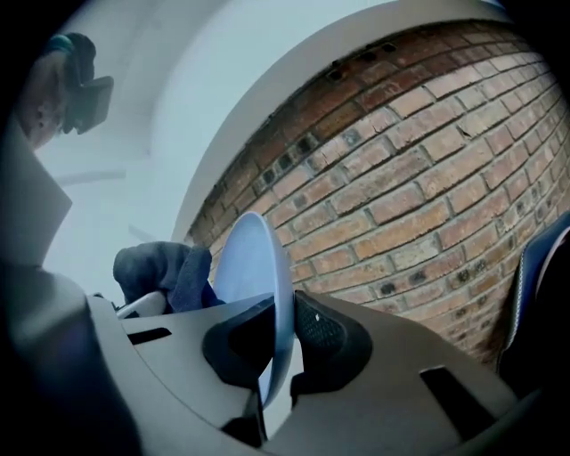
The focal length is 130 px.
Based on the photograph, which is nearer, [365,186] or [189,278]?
[189,278]

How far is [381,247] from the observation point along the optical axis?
0.265 metres

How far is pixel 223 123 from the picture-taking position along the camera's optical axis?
0.245 m

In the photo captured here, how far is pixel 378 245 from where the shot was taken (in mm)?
269

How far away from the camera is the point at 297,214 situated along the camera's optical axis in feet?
1.185

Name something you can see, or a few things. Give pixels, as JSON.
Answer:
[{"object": "brick wall", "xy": [428, 196]}, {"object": "cloth", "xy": [160, 272]}, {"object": "plate", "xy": [253, 266]}]

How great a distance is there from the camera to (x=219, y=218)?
0.559 m

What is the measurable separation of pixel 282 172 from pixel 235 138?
15.9 cm

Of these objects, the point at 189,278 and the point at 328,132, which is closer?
the point at 189,278

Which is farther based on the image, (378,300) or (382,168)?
(378,300)

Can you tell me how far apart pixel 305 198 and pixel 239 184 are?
25.8cm

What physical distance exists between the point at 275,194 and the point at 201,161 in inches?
9.10

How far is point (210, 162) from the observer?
341 mm

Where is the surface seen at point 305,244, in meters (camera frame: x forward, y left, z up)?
(0.363, -0.050, -0.046)

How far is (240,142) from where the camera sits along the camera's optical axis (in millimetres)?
334

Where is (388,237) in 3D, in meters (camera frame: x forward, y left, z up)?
(0.254, -0.221, -0.021)

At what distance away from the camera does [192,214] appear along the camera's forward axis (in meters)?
0.548

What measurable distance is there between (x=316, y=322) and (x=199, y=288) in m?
0.105
